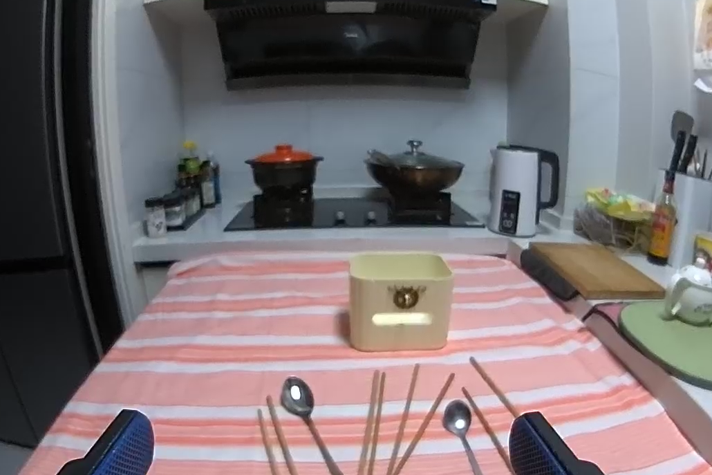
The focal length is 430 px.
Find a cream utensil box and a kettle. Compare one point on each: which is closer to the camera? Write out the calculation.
Cream utensil box: at (399, 295), depth ≈ 64.1 cm
Kettle: at (691, 299), depth ≈ 53.1 cm
Comparison: 53.1 < 64.1
Closer to the camera: kettle
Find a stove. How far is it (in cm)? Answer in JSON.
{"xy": [296, 208], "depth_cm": 130.7}
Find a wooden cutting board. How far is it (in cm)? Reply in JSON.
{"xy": [595, 270], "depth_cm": 78.3}
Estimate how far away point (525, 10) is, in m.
1.101
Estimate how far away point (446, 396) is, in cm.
56.2
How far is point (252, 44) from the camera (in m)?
1.243
